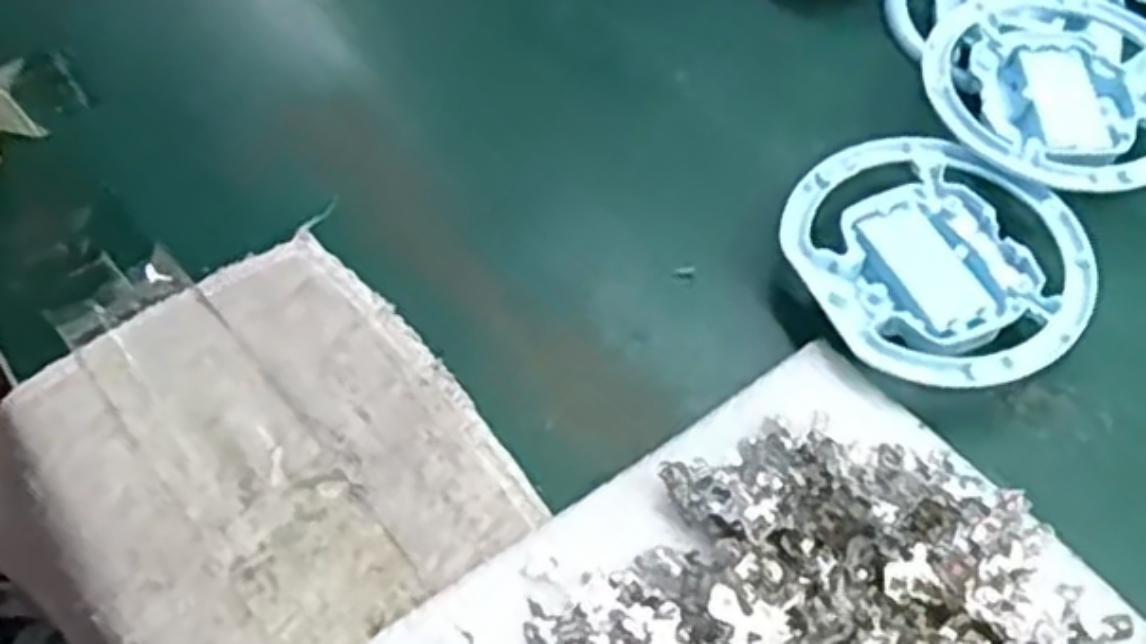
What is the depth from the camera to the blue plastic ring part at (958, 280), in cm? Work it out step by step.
Edge pixels: (785, 262), (1096, 262)
Real size across the view ≈ 10.9 cm
Size in pixels = 1096 - 785 = 311 px
Focal length ≈ 1160 px
Distance from the camera = focal length · real size / size in pixels = 1160 · 10.9 / 311 = 40.7 cm
